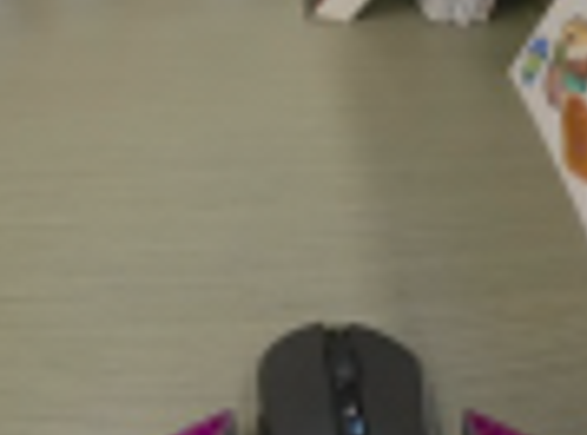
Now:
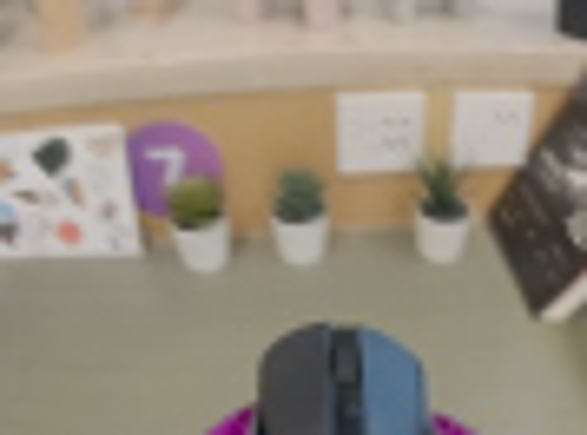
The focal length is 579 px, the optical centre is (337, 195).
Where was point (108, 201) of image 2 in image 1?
out of view
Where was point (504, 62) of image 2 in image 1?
out of view
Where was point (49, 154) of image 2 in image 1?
out of view
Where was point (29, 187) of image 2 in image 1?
out of view
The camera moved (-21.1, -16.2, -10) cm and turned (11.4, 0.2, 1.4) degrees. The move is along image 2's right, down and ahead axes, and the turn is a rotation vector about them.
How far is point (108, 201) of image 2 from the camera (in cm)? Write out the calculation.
In image 1: out of view, so can't triangulate
Depth by eye: about 57.6 cm
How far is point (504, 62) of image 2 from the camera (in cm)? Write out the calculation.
In image 1: out of view, so can't triangulate
Depth by eye: about 55.4 cm
